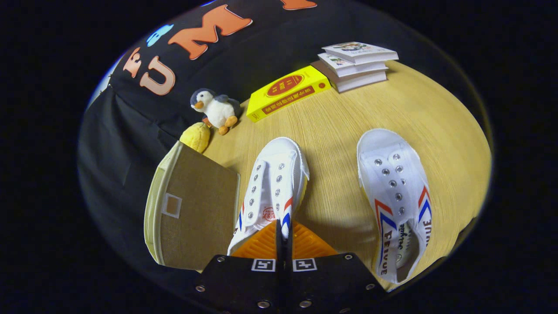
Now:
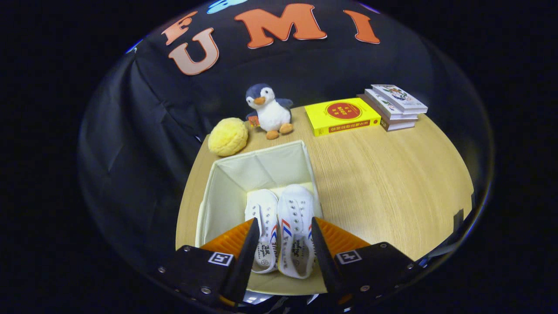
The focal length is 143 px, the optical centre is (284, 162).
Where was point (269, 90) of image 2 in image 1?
[205, 92]
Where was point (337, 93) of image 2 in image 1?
[291, 69]
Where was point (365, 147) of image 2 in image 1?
[300, 121]
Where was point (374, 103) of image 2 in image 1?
[325, 65]
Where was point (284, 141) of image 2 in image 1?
[231, 134]
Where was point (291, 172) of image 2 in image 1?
hidden
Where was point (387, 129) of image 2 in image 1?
[338, 90]
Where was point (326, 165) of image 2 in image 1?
[251, 153]
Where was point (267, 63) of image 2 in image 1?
[213, 65]
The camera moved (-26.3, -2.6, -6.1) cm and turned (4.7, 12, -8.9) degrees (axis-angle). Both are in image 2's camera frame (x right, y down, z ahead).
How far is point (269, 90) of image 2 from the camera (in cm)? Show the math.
In image 1: (205, 92)
Lens distortion: too large to triangulate
Estimated depth ≈ 41.5 cm
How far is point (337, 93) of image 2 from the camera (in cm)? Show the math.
In image 1: (291, 69)
Lens distortion: too large to triangulate
Estimated depth ≈ 60.2 cm
